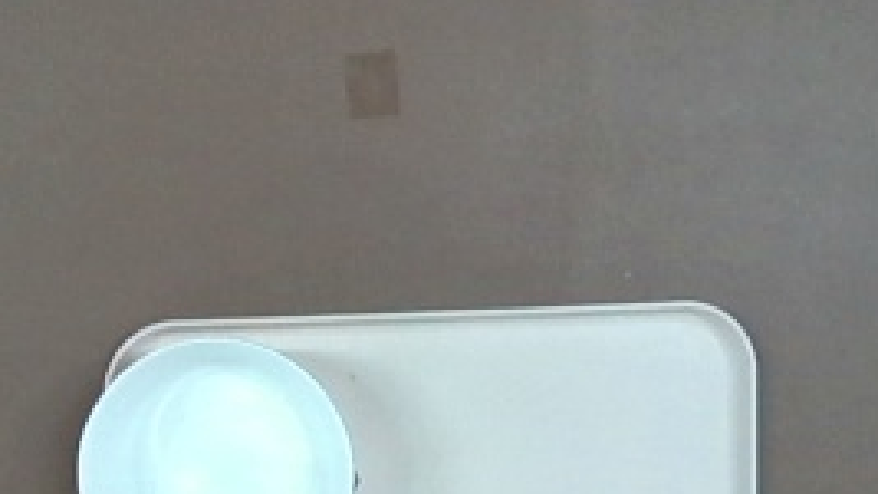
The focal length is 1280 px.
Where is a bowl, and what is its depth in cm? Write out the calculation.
Pixel: (218, 452)
Endpoints: (80, 474), (353, 474)
Span in pixels = 353 - 80 = 273 px
Physical span ≈ 12.0 cm
Depth = focal length · physical span / span in pixels = 1280 · 12.0 / 273 = 56.3 cm
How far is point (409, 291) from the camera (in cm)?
59.7
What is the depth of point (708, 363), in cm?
60.0
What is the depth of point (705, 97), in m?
0.589
